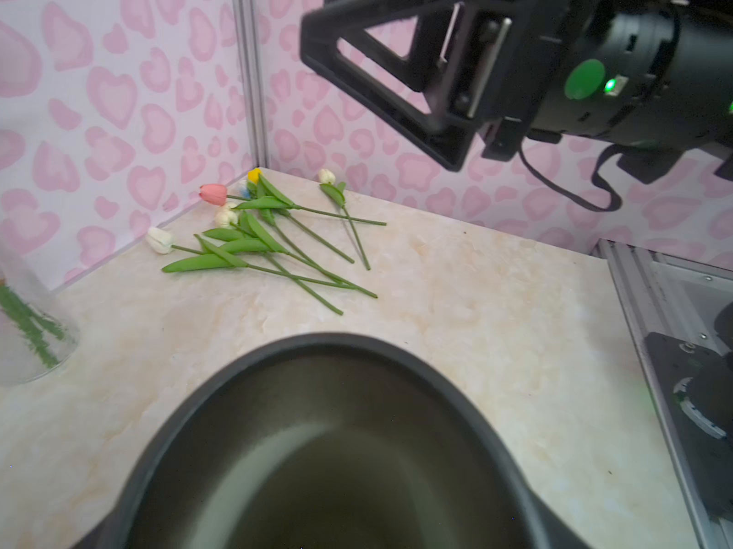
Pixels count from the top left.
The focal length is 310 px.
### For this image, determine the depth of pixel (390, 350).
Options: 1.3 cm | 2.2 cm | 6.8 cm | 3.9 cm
6.8 cm

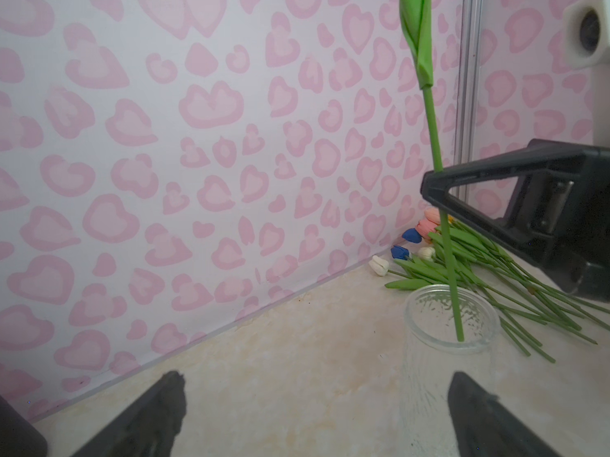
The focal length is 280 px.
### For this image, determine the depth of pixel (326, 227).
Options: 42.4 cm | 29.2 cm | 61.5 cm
61.5 cm

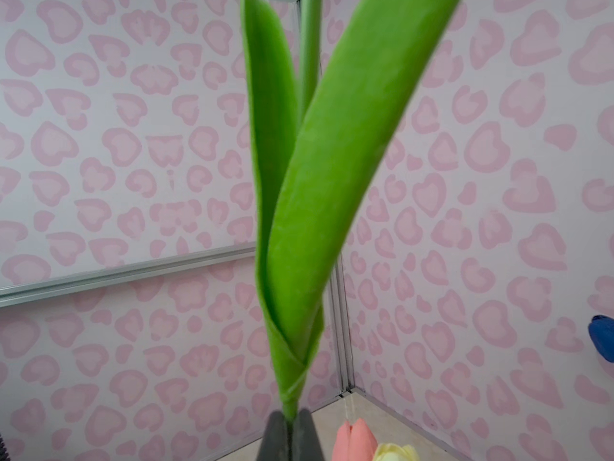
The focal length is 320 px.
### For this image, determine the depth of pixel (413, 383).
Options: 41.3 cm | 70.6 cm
70.6 cm

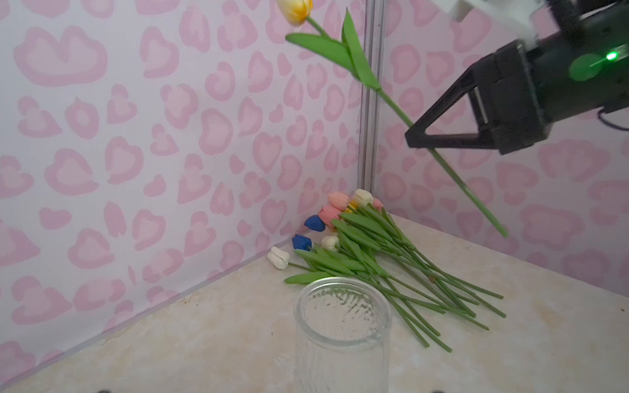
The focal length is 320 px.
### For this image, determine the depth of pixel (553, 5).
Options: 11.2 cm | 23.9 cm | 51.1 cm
23.9 cm

